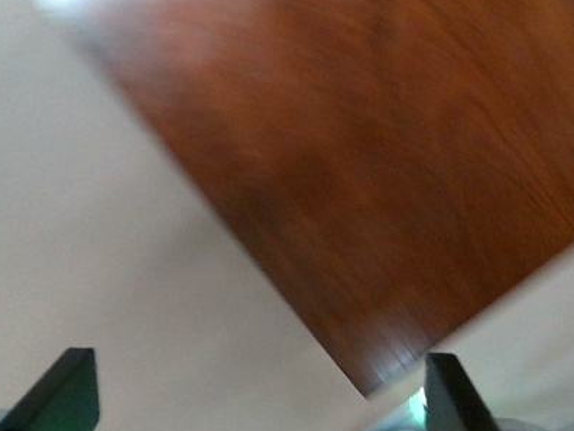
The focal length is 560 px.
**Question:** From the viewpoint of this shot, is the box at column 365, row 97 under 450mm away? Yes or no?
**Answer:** Yes.

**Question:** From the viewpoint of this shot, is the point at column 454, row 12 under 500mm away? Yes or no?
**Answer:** Yes.

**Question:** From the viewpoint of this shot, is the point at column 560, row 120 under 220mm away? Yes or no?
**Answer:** No.

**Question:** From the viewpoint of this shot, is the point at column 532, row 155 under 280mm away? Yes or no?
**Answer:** No.

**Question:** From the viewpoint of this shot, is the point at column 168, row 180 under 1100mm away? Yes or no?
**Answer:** Yes.

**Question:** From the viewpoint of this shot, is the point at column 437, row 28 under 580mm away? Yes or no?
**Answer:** Yes.

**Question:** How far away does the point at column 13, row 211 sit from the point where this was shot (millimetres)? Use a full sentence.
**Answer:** The point at column 13, row 211 sits 496mm from the camera.

